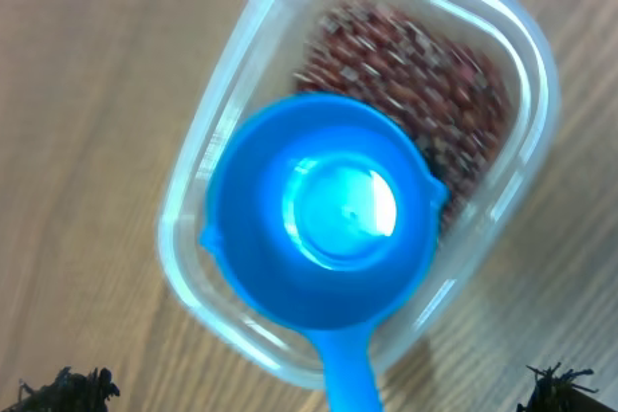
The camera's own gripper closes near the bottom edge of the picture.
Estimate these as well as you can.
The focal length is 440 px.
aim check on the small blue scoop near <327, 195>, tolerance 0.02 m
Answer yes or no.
yes
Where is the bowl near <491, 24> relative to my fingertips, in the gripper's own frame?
right by 0.057 m; up by 0.076 m; forward by 0.088 m
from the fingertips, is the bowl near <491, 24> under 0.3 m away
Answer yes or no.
yes
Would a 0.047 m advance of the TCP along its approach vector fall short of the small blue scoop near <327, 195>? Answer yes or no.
yes
